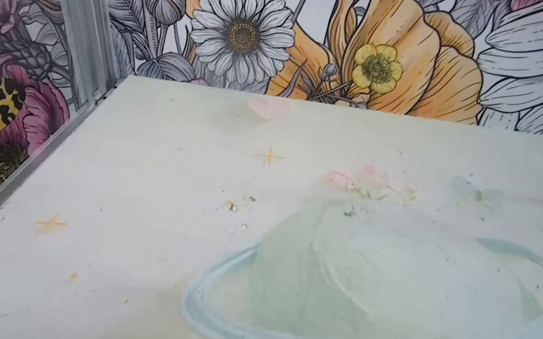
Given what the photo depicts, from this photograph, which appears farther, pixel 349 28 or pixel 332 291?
pixel 349 28

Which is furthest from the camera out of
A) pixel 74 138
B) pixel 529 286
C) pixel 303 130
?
pixel 303 130

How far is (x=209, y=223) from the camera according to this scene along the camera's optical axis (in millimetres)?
287

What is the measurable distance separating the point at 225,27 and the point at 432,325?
0.363 meters

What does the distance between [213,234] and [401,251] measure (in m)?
0.145

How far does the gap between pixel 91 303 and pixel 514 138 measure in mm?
462

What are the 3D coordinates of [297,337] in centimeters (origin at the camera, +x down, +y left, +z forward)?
(9.5, -1.5, 22.5)

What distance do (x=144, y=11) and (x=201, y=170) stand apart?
23.5cm

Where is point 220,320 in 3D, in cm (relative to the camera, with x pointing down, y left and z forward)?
(8.7, 3.3, 22.7)

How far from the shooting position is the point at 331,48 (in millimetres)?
446

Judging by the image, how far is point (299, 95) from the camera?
0.484 metres

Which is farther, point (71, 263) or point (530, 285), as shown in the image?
point (530, 285)

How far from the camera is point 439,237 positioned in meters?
0.304

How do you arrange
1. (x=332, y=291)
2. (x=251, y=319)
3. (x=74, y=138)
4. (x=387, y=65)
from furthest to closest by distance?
(x=387, y=65) > (x=74, y=138) > (x=332, y=291) > (x=251, y=319)

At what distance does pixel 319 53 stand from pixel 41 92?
329 millimetres

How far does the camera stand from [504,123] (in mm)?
475

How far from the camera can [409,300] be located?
255 mm

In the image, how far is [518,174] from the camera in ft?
1.258

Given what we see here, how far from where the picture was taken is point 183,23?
17.56 inches

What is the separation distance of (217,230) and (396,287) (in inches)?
5.29

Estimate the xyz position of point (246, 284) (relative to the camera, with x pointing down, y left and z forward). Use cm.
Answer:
(7.2, 1.8, 24.9)

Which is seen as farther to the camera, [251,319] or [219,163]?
[219,163]

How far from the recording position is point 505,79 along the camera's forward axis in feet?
1.453
